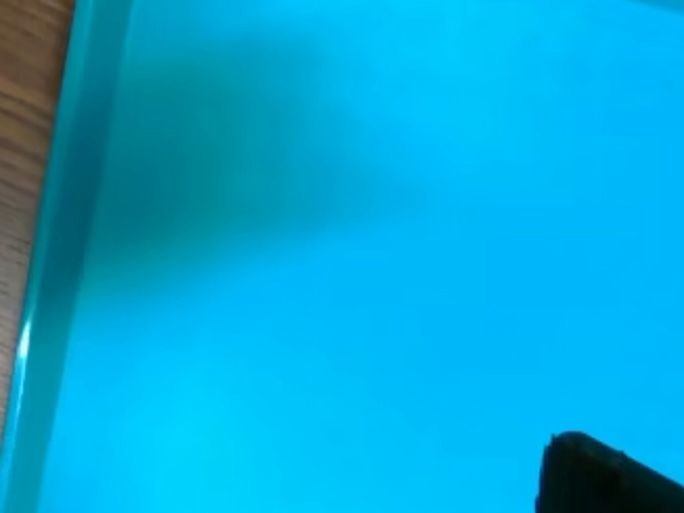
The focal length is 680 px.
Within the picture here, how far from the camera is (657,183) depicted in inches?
10.31

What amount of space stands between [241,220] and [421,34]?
0.085 m

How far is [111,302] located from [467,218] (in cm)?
13.0

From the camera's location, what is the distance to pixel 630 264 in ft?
0.896

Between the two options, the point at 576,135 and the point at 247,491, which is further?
the point at 247,491

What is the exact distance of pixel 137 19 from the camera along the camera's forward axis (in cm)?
20.0

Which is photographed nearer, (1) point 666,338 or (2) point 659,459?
(1) point 666,338

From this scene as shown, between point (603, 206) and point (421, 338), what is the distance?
0.262 feet

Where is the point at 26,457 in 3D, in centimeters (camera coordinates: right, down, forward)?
(-11.8, 7.6, 24.3)

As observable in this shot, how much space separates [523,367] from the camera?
28.2 cm

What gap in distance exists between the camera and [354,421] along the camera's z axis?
0.908ft

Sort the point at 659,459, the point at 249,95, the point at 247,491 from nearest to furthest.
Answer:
the point at 249,95 < the point at 247,491 < the point at 659,459

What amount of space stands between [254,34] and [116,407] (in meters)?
0.146

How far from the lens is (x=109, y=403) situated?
25.0cm

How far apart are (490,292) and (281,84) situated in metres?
0.111

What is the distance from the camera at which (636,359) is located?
0.291m

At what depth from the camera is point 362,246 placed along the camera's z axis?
0.247 meters

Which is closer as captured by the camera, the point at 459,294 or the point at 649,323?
the point at 459,294

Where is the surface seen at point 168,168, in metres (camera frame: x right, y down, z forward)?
(-0.058, -0.029, 0.220)

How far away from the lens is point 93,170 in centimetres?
21.1

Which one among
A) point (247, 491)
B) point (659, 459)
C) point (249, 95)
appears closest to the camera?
point (249, 95)

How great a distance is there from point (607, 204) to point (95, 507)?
22.8 cm

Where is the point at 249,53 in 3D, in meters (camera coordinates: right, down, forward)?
(-0.029, -0.065, 0.212)
